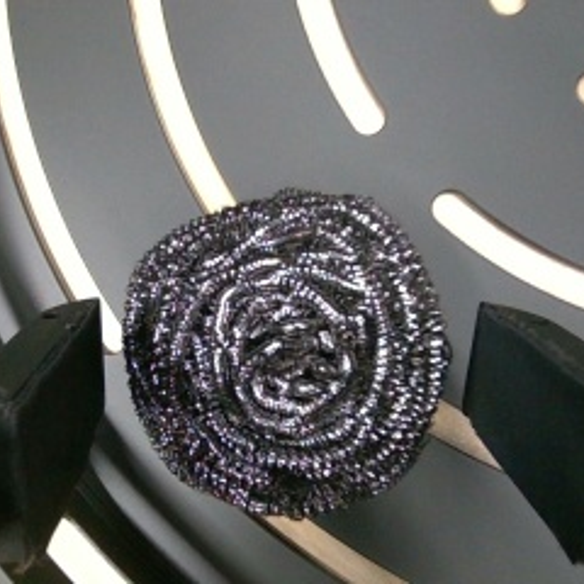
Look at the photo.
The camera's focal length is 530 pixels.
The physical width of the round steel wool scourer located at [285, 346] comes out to 5.7 cm.
